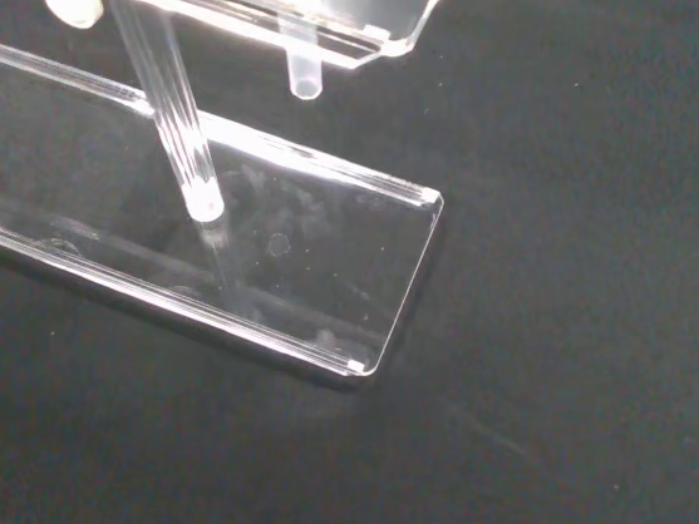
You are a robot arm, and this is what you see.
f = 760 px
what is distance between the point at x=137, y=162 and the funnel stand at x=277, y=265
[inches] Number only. 3.5
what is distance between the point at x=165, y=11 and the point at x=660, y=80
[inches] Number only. 10.3
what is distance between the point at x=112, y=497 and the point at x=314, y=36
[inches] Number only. 8.1
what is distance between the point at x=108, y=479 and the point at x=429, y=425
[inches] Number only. 5.0
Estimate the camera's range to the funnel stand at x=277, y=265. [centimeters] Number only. 34.2
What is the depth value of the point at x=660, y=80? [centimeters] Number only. 39.3
